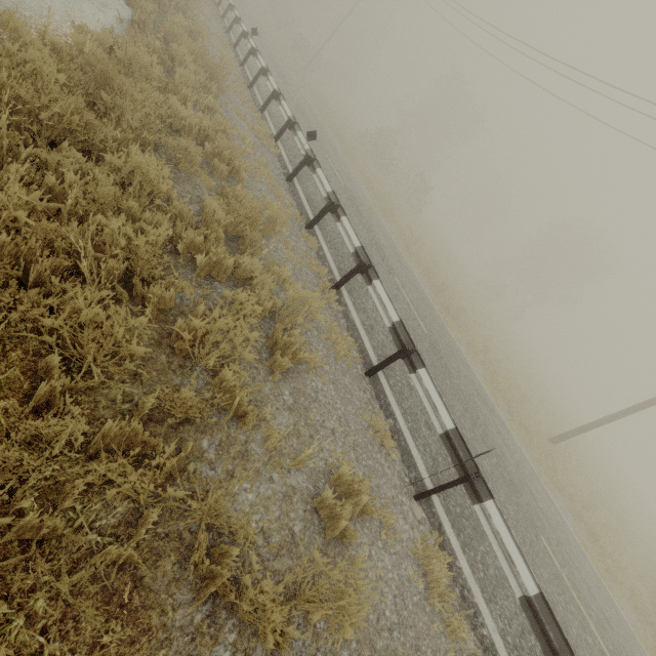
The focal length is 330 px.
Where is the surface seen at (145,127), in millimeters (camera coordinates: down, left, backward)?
(-2974, 2715, -4867)

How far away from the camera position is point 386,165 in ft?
103

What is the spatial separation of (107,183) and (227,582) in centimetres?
373

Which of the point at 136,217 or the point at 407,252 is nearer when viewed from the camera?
the point at 136,217

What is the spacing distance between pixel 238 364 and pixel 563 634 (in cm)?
469

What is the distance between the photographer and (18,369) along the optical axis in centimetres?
238

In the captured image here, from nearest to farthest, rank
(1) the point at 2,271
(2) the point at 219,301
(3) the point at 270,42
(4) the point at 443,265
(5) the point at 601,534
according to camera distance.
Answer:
1. (1) the point at 2,271
2. (2) the point at 219,301
3. (5) the point at 601,534
4. (4) the point at 443,265
5. (3) the point at 270,42

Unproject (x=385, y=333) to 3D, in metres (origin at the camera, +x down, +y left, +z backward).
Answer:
(0.12, -1.26, -7.16)

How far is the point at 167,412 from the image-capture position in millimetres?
2904

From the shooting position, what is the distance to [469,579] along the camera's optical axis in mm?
4320

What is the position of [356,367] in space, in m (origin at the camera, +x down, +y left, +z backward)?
(0.69, -0.49, -5.73)

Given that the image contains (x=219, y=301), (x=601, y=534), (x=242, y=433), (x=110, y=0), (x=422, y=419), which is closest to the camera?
(x=242, y=433)

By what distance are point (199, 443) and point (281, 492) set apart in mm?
932

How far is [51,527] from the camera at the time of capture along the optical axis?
5.93ft

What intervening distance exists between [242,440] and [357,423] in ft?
6.69

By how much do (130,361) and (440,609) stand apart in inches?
173

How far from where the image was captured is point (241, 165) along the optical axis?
645cm

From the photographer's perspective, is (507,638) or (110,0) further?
(110,0)

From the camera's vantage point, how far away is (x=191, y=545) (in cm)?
242

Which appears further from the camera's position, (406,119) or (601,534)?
(406,119)

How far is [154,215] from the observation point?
3852 millimetres

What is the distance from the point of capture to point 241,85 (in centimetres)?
1099
